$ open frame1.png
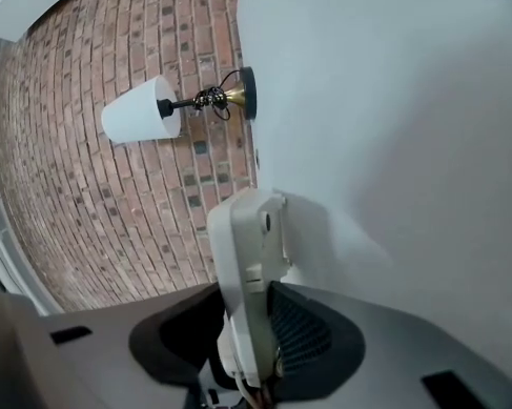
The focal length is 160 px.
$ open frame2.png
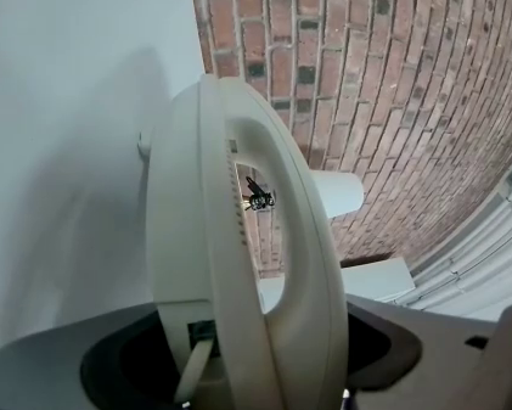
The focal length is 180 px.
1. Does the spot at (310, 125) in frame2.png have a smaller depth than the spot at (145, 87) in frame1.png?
No.
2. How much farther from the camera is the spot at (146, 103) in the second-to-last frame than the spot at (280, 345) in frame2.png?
188 millimeters.
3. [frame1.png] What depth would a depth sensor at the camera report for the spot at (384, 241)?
Approx. 76 millimeters.
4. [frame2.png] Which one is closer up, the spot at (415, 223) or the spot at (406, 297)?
The spot at (415, 223).
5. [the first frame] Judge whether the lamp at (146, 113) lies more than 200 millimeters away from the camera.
Yes.
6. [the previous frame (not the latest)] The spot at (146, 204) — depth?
Approx. 501 millimeters.
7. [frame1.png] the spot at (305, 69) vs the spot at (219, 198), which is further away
The spot at (219, 198).
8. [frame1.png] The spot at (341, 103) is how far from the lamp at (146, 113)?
Approx. 358 millimeters.
